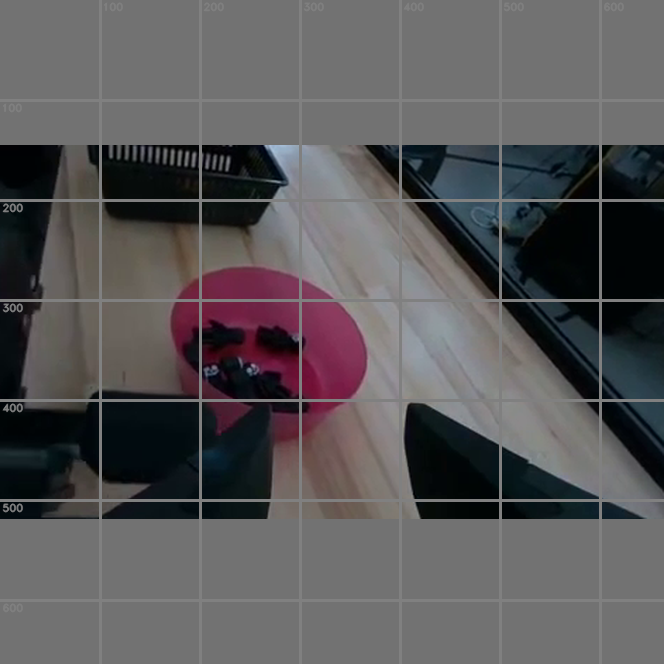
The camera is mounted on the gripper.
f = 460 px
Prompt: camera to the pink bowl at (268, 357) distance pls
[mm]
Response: 315 mm

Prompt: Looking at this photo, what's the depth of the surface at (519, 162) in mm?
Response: 3611 mm

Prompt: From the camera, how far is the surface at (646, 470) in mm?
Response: 378 mm

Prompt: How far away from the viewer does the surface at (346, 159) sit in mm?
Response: 607 mm

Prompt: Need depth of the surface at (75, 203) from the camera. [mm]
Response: 360 mm

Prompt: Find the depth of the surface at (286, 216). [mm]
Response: 459 mm

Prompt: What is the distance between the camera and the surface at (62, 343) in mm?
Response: 267 mm

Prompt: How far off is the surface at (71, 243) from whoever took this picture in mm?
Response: 329 mm

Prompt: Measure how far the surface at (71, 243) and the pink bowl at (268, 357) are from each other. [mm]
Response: 173 mm

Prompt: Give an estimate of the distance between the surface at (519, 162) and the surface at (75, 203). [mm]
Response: 3811 mm

